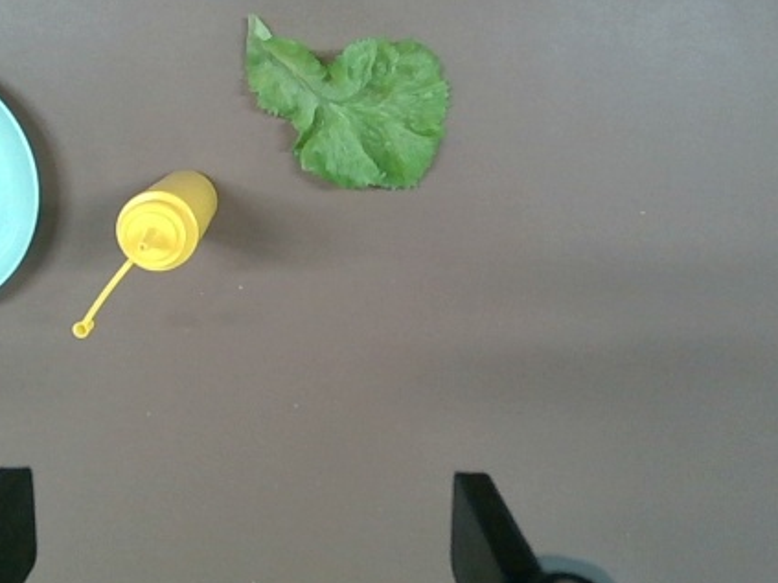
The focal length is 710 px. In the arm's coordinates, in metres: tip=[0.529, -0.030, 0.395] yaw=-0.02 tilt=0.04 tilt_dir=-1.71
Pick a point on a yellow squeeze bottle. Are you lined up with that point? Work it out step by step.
Yellow squeeze bottle: pixel (164, 221)
Going straight down, the gripper lands at: (280, 225)
Gap right in the picture: about -0.063 m
Gap up in the picture: about 0.027 m
Picture right, in the arm's axes = (cos(yaw), sin(yaw)) = (cos(-0.02), sin(-0.02)) = (1.000, -0.020)
Picture up, in the arm's axes = (-sin(yaw), cos(yaw)) = (0.020, 1.000)
Move = gap right * picture right + gap up * picture up = -0.063 * (1.000, -0.020) + 0.027 * (0.020, 1.000) = (-0.062, 0.028) m
Target = tip + move = (0.529, -0.030) + (-0.062, 0.028) = (0.467, -0.002) m
Length of the move = sqrt((-0.062)^2 + 0.028^2) = 0.068 m
Lined up (within 0.02 m)? 0.068 >= 0.02, so no
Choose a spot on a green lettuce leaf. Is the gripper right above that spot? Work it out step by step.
Green lettuce leaf: pixel (368, 114)
Going straight down, the gripper lands at: (280, 225)
Gap right in the picture: about 0.067 m
Gap up in the picture: about 0.084 m
Picture right, in the arm's axes = (cos(yaw), sin(yaw)) = (cos(-0.02), sin(-0.02)) = (1.000, -0.020)
Picture up, in the arm's axes = (-sin(yaw), cos(yaw)) = (0.020, 1.000)
Move = gap right * picture right + gap up * picture up = 0.067 * (1.000, -0.020) + 0.084 * (0.020, 1.000) = (0.069, 0.083) m
Target = tip + move = (0.529, -0.030) + (0.069, 0.083) = (0.598, 0.053) m
Length of the move = sqrt(0.069^2 + 0.083^2) = 0.108 m
Lined up (within 0.02 m)? 0.108 >= 0.02, so no
